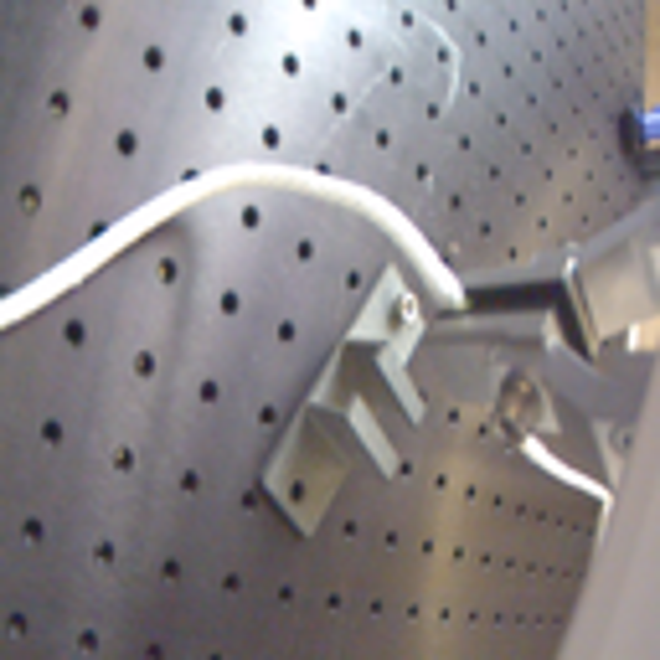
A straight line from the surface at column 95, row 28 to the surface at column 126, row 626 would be 152mm long.
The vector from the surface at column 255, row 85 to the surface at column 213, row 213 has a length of 40mm.
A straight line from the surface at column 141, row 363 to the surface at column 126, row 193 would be 47mm long.
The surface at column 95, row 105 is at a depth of 157mm.
